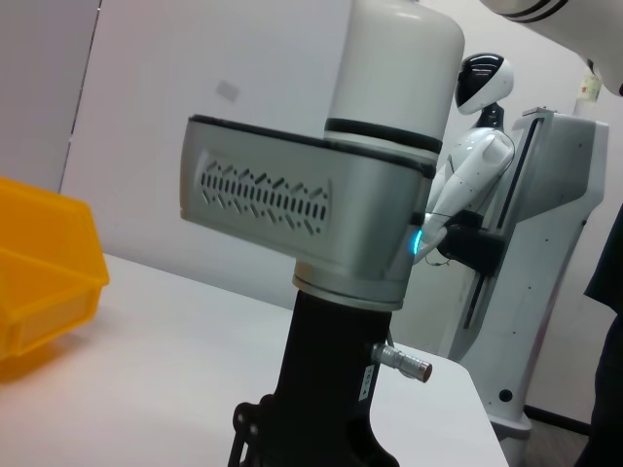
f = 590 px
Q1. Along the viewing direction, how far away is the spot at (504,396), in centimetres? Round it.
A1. Roughly 205 centimetres.

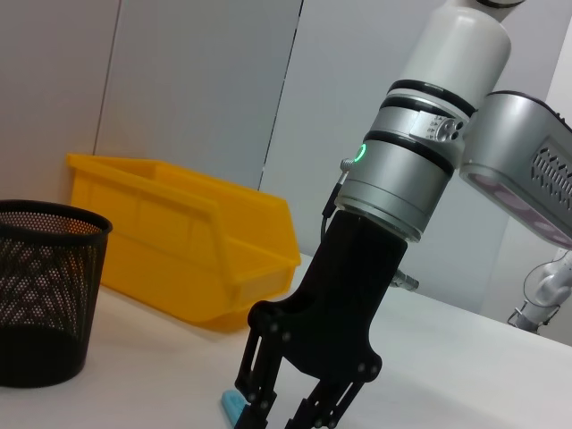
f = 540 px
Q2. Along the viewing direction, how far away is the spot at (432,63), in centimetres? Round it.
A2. Roughly 31 centimetres.

